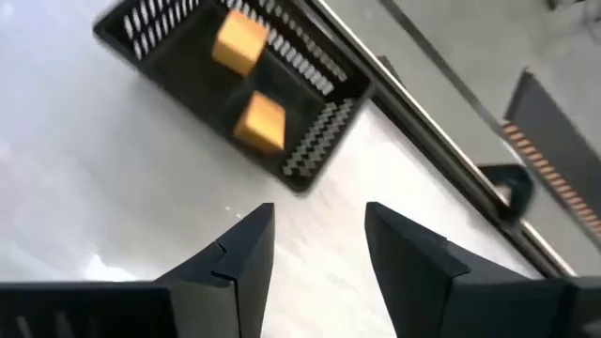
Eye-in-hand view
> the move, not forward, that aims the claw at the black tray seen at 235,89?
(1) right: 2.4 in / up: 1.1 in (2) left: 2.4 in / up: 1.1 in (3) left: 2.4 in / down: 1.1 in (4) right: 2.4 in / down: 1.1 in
(2) left: 2.4 in / up: 1.1 in
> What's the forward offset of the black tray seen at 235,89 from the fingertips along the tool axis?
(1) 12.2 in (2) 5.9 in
(2) 5.9 in
